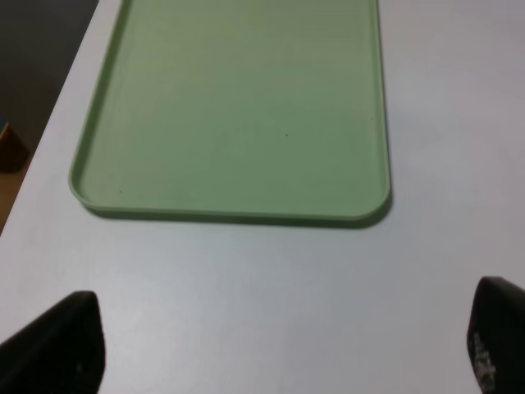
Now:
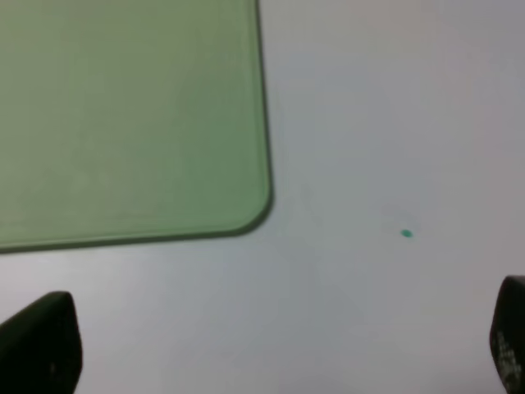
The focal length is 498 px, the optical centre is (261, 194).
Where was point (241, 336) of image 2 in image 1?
[366, 321]
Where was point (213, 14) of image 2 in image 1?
[351, 63]
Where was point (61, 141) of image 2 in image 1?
[218, 143]
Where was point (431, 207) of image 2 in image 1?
out of view
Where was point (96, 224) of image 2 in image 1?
[239, 206]
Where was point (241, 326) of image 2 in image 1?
[366, 312]
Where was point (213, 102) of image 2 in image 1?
[348, 124]
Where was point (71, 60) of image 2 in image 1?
[233, 87]
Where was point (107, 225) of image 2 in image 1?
[248, 208]
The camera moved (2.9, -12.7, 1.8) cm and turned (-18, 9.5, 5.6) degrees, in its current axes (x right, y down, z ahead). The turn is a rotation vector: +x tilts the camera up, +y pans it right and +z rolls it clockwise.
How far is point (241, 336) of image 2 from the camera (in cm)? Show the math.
Match in image 1: (366, 321)
Lens distortion: small
Without the rotation = (366, 321) rotated by (18, -9.5, -5.6) degrees = (284, 154)
Shift in y = 154 - 336 = -182 px
Pixels from centre = 154 - 194 = -40 px
Depth = (focal length * move down - pixels from centre * move ahead) / shift = (498 * (-12.7) - (-40) * 1.8) / (-182) = (-6324.6 - (-72)) / (-182) = -6252.6 / (-182) = 34.4 cm
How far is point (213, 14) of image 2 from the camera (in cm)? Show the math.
Match in image 1: (351, 63)
Lens distortion: small
Without the rotation = (351, 63) rotated by (18, -9.5, -5.6) degrees = (251, -128)
Shift in y = -128 - 14 = -142 px
Pixels from centre = -128 - 194 = -322 px
Depth = (focal length * move down - pixels from centre * move ahead) / shift = (498 * (-12.7) - (-322) * 1.8) / (-142) = (-6324.6 - (-579.6)) / (-142) = -5745 / (-142) = 40.5 cm
